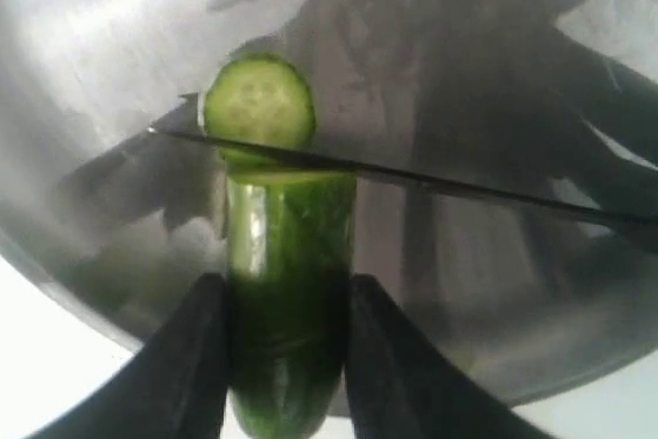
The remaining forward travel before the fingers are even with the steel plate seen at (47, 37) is 3 centimeters.
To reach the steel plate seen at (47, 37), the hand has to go left.
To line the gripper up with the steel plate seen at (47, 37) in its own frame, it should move 5 centimeters left and 5 centimeters up.
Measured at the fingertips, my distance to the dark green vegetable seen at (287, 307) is 2 centimeters.
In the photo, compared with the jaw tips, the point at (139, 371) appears lower.
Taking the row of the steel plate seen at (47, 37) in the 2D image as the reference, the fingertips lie below it.
